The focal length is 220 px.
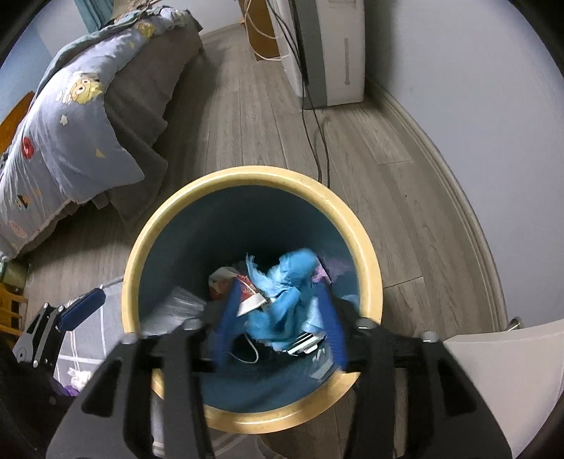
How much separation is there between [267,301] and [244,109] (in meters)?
0.705

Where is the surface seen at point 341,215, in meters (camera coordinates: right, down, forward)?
(0.053, -0.014, 0.180)

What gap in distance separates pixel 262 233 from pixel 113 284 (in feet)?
0.757

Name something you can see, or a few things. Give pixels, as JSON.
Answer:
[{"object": "grey checked rug", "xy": [81, 339]}]

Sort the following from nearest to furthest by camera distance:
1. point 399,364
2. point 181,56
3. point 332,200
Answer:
point 399,364
point 332,200
point 181,56

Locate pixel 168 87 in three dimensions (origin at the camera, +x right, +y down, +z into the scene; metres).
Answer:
(-0.499, -0.646, 0.725)

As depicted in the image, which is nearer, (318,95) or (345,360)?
(345,360)

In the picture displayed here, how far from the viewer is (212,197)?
23.6 centimetres

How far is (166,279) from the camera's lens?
24.2 cm

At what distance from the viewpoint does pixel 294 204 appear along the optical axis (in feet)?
0.742

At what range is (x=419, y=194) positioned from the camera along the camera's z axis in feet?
1.478

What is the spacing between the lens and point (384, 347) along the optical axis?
6.2 cm

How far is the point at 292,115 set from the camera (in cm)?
64.9

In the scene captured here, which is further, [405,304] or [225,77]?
[225,77]

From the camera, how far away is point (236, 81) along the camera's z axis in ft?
2.825

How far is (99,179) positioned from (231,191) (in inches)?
16.53

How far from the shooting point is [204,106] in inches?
31.39

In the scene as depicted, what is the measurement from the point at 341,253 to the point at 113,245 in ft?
2.355
